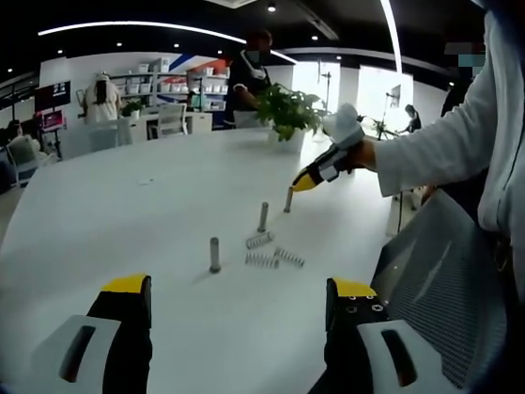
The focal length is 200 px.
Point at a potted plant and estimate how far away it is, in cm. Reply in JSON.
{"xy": [286, 108], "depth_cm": 81.0}
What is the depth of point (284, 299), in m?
0.230
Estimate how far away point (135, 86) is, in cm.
391.8
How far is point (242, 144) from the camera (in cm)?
104.9
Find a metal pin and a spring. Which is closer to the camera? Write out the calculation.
Metal pin: pixel (265, 205), depth ≈ 34.6 cm
Spring: pixel (259, 260), depth ≈ 29.9 cm
Depths: 29.9 < 34.6
Closer to the camera: spring
